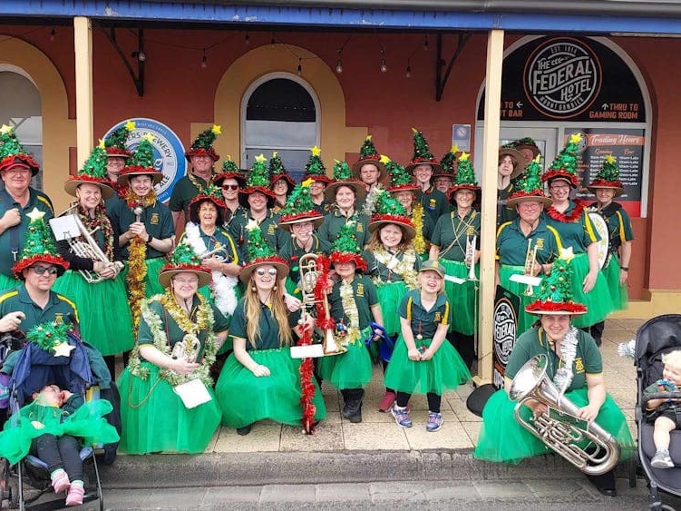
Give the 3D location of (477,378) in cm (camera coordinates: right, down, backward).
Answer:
(139, 125, -591)

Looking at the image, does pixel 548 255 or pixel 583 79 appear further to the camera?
pixel 583 79

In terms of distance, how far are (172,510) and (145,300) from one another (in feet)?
5.00

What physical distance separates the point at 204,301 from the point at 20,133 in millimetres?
5449

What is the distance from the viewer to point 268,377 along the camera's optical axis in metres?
4.58

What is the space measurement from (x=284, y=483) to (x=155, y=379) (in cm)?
122

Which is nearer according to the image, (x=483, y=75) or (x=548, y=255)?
(x=548, y=255)

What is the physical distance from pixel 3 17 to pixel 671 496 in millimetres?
6711

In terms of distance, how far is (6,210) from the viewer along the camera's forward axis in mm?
4633

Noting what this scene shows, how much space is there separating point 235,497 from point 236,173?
3.33 metres

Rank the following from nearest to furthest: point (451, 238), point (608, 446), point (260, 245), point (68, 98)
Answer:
point (608, 446)
point (260, 245)
point (451, 238)
point (68, 98)

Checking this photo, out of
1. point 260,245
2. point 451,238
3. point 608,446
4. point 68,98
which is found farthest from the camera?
point 68,98

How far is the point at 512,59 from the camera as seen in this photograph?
8724 millimetres

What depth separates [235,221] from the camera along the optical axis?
233 inches

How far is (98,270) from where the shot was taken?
5078mm

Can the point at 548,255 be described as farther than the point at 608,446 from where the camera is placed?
Yes

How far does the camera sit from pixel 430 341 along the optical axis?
4929mm

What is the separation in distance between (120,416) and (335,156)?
5222mm

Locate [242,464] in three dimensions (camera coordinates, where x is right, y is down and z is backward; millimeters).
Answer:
(-727, 1544, -4255)

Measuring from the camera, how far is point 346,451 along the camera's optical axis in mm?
4370

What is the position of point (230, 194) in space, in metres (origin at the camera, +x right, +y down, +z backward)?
(-1.14, -0.63, -5.98)

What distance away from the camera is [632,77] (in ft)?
29.1

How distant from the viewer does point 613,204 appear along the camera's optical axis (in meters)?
7.30
